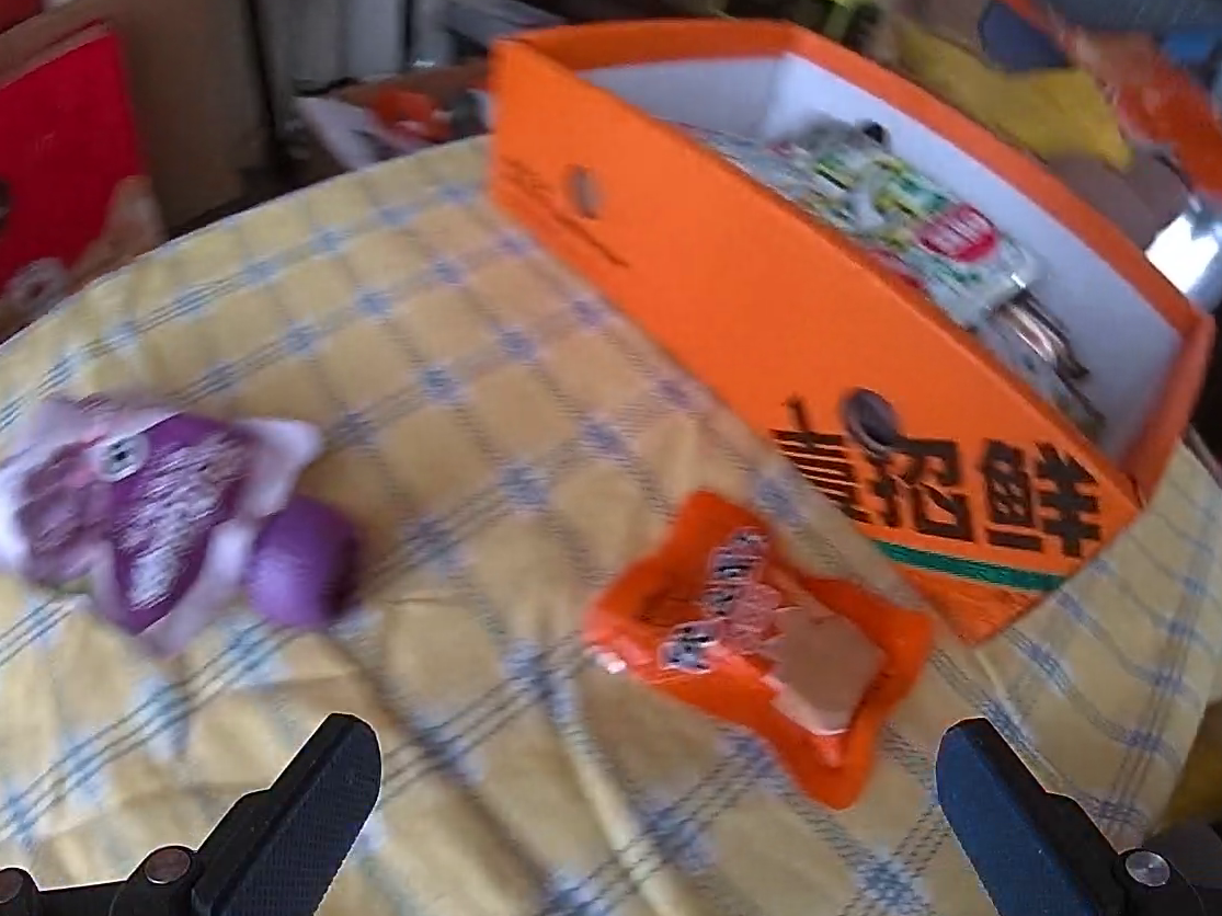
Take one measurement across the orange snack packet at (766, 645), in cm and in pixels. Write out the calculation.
True span ≈ 7.5 cm
Edge pixels: (632, 568), (885, 715)
Span in the image = √((885 − 632)² + (715 − 568)²) = 293 px
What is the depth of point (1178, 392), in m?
0.151
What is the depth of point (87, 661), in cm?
12.8
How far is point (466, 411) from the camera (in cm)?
19.4
